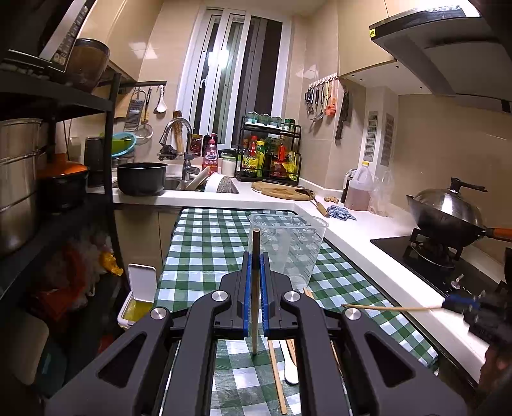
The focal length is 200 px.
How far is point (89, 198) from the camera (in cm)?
57.0
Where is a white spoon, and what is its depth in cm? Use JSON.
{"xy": [290, 369], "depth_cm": 20.5}
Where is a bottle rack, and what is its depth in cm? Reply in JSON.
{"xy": [255, 175], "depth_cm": 124.2}
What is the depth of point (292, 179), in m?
1.29
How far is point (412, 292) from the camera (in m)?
0.30
